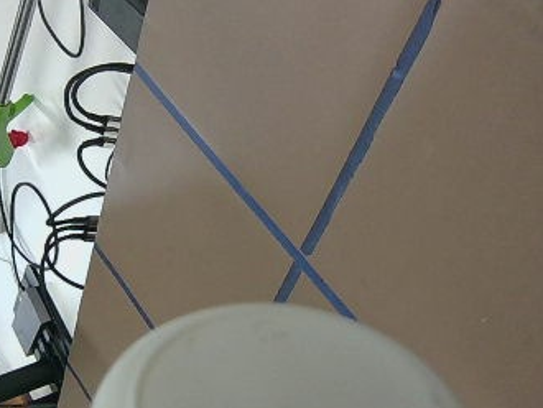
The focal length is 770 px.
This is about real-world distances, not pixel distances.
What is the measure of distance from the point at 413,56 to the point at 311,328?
33.3 centimetres

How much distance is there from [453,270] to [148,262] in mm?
360

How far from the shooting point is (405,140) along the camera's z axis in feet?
1.504

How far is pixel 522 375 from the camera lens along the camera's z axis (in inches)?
17.35

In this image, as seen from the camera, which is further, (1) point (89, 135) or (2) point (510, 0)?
(1) point (89, 135)

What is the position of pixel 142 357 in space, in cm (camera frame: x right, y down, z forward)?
(-2.0, 2.4, 11.9)

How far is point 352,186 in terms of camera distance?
0.500m

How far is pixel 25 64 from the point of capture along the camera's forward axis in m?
1.017

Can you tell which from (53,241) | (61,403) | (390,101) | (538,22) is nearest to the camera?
(538,22)

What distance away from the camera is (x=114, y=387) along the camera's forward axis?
0.375 ft

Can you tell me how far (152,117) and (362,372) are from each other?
1.845 feet

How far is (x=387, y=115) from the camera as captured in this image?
1.520 ft

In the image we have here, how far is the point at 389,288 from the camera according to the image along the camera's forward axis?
500 millimetres

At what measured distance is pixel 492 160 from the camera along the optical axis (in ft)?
1.371

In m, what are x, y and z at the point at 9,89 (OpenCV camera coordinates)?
(-0.318, -0.139, 0.906)

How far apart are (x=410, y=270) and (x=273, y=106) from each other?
14.8cm

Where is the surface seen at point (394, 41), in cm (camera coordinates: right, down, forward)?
(6.9, -9.2, 44.6)

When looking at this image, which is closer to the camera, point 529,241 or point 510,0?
point 510,0

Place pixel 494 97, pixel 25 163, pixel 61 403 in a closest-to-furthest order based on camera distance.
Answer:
pixel 494 97 < pixel 61 403 < pixel 25 163

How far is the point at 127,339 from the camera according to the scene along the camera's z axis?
0.820 meters

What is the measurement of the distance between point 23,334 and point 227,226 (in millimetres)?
737

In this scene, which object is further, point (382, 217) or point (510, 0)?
point (382, 217)

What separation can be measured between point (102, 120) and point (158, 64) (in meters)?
0.181
